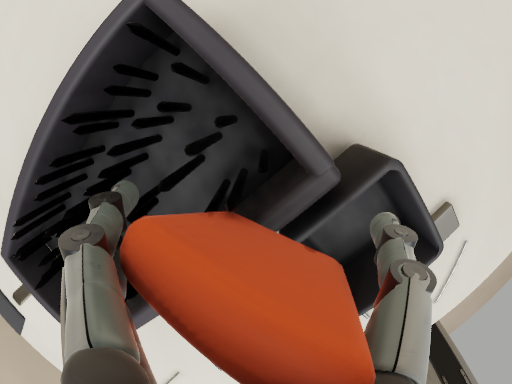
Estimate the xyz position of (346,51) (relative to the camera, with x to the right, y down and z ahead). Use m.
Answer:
(0.093, -0.145, 0.215)

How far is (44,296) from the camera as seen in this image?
222 millimetres

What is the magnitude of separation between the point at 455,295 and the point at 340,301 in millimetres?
441

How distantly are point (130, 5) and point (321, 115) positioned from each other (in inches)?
7.82

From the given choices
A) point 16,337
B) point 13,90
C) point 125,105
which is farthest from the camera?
point 16,337

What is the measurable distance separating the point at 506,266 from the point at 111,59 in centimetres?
238.0

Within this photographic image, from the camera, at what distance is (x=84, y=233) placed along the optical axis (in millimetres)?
67

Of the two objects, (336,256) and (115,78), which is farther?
(336,256)

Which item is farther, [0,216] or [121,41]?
[0,216]

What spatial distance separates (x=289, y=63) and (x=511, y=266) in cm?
232.1

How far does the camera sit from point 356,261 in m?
0.269

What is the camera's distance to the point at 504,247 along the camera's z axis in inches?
11.02

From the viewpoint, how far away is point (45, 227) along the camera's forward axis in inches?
10.42

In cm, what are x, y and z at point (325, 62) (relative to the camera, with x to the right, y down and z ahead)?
(7.0, -13.1, 22.1)

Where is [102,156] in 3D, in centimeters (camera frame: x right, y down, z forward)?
(-16.4, -3.8, 22.9)

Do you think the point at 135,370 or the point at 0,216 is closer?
the point at 135,370

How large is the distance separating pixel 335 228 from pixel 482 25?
0.356 m

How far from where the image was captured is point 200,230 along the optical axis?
0.283 feet

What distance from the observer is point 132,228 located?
7.4 centimetres

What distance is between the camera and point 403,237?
0.100 metres

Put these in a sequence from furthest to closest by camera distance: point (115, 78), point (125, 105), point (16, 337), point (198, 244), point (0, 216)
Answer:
point (16, 337) → point (0, 216) → point (125, 105) → point (115, 78) → point (198, 244)

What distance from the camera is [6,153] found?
0.265m

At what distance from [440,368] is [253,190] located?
2.684ft
